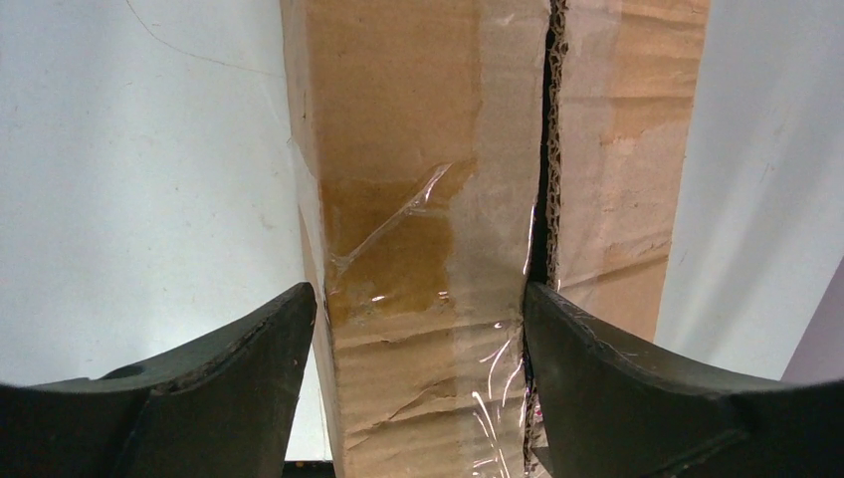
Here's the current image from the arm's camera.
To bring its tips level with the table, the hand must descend 7.5 inches.
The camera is 12.6 inches above the table.
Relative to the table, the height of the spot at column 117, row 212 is 0.0 inches.
